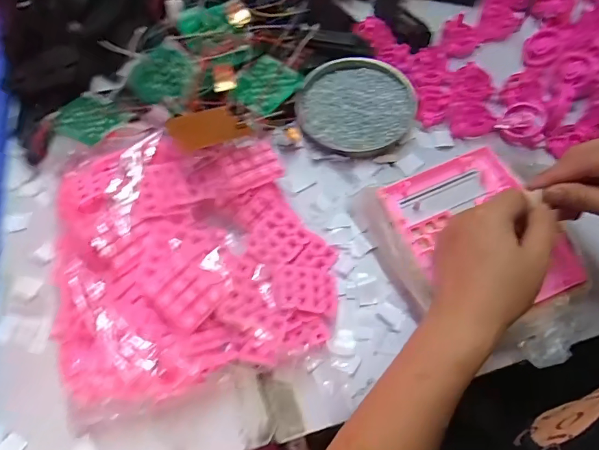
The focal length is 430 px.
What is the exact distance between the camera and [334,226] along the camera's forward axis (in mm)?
475

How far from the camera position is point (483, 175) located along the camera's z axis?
1.476 feet

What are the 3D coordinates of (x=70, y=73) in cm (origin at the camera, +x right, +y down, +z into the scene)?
(-28.2, -18.6, 53.2)

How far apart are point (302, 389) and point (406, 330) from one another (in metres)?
0.114

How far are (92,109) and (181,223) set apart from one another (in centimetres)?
18.9

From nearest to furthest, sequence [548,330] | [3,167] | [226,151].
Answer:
[548,330]
[226,151]
[3,167]

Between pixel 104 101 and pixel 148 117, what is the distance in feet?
0.188

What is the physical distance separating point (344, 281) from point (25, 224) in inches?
14.40

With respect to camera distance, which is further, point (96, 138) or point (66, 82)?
point (66, 82)

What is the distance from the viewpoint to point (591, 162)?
0.318 metres

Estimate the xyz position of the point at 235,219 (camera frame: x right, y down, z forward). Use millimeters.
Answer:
(-65, -5, 440)

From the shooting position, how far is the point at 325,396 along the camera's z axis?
40.2 centimetres

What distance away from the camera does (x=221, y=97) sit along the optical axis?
0.492 meters

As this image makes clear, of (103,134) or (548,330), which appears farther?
(103,134)

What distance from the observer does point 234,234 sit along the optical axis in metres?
0.435

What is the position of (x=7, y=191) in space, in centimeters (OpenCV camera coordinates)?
(-33.8, -3.8, 50.2)

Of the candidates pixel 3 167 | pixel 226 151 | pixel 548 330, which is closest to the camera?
pixel 548 330

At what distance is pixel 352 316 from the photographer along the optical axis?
0.431m

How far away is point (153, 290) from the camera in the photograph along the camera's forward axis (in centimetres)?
38.4

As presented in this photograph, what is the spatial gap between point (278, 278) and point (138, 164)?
181mm

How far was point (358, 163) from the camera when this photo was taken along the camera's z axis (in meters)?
0.496

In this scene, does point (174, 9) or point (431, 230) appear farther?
point (174, 9)

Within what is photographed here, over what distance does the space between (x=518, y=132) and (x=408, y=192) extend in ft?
0.536
